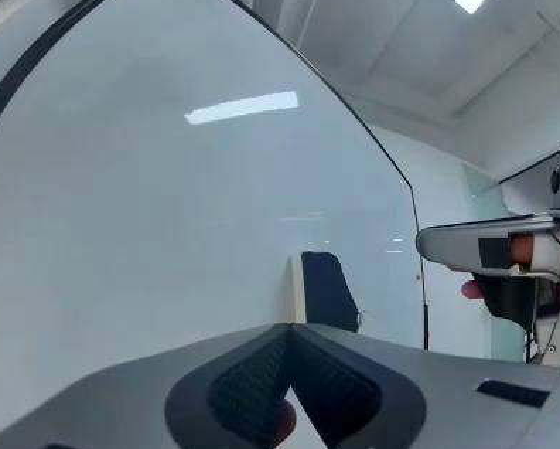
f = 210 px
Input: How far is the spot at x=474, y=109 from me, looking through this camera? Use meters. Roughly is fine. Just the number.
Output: 1.81
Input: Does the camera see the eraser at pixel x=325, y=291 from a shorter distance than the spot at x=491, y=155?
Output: Yep
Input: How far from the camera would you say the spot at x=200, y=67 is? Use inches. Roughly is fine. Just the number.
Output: 9
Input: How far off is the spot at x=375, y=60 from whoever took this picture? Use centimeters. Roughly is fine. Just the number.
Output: 164
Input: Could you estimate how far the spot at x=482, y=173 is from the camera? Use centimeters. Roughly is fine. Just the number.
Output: 189
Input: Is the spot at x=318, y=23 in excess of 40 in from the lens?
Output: Yep
